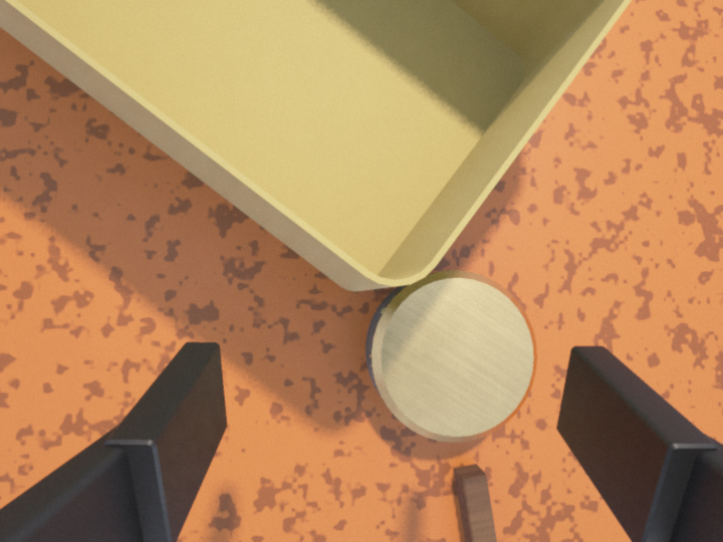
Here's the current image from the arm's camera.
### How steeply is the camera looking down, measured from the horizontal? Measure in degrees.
83 degrees

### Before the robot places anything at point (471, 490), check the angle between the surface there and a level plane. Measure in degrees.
1 degree

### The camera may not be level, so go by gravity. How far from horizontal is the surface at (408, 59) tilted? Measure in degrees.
0 degrees

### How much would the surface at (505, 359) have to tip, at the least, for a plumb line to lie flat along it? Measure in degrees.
90 degrees

